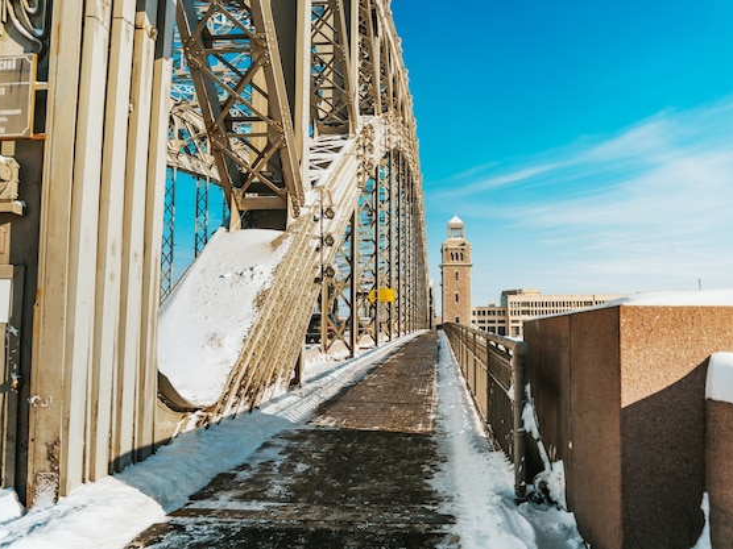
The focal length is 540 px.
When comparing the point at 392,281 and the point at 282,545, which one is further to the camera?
the point at 392,281

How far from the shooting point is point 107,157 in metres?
4.34

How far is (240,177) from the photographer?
1014 centimetres

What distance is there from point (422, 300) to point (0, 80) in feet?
217

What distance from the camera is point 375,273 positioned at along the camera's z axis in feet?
80.5

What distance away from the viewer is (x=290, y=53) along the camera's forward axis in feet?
36.2

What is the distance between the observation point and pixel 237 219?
9.67 metres

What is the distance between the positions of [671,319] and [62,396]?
391 centimetres

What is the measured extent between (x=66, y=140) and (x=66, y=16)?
0.97 meters

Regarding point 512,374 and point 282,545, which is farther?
point 512,374

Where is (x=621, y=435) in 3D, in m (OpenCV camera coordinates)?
(1.18, 0.74, 2.46)

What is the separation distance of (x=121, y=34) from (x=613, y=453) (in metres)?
4.64

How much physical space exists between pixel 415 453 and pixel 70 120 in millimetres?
4312

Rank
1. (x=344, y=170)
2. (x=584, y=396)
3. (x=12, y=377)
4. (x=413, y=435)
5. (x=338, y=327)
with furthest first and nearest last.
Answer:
(x=338, y=327)
(x=344, y=170)
(x=413, y=435)
(x=12, y=377)
(x=584, y=396)

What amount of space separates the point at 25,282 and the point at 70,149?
1.04m

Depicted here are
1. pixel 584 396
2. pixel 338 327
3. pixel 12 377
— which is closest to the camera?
pixel 584 396

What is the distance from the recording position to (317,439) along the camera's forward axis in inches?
243

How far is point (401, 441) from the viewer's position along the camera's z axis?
606 centimetres

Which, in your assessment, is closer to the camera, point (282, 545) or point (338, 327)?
point (282, 545)

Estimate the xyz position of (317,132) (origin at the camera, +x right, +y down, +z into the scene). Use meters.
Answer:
(-1.76, -5.09, 19.26)

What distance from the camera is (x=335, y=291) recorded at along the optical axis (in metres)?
18.2

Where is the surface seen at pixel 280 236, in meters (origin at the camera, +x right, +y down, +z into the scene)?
(-1.38, -0.61, 8.64)

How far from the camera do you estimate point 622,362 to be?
8.10ft
